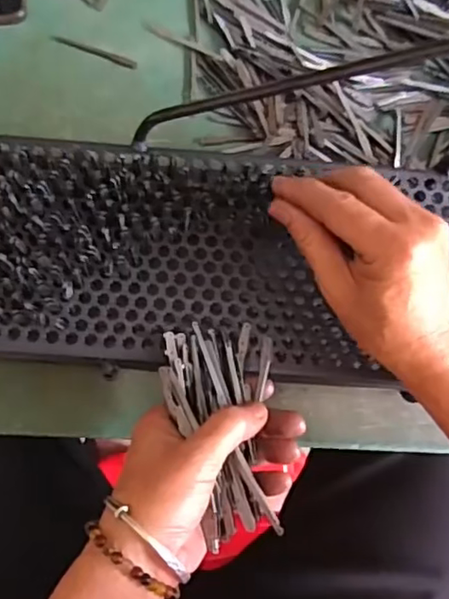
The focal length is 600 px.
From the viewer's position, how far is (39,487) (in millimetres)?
512

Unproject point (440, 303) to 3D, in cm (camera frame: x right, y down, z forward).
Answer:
(11.2, 0.3, 32.8)

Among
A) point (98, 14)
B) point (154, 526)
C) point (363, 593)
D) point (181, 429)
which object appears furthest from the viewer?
point (98, 14)

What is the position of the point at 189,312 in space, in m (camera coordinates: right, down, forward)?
(-0.022, 0.008, 0.372)

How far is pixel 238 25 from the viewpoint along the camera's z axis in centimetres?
48.8

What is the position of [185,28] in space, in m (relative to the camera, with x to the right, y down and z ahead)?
(-0.033, -0.218, 0.489)

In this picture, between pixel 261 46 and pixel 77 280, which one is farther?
pixel 261 46

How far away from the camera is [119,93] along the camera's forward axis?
47.5 centimetres

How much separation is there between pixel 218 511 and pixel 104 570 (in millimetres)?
74

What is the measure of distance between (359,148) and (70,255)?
24.5cm

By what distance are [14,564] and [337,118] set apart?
1.480 feet

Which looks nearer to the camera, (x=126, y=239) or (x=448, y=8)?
(x=126, y=239)

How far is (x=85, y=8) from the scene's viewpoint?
0.484 meters

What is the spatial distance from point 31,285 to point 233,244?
0.131m

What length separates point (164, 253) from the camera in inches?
14.95

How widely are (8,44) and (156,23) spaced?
11.9 centimetres

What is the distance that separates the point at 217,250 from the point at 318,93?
0.173 m

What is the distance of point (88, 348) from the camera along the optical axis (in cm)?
35.8

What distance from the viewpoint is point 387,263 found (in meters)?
0.304

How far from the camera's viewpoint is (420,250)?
30.6 centimetres

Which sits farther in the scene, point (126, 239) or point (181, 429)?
point (126, 239)

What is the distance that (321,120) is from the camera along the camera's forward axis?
1.564 ft

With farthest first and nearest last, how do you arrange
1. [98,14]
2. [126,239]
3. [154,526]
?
[98,14], [126,239], [154,526]
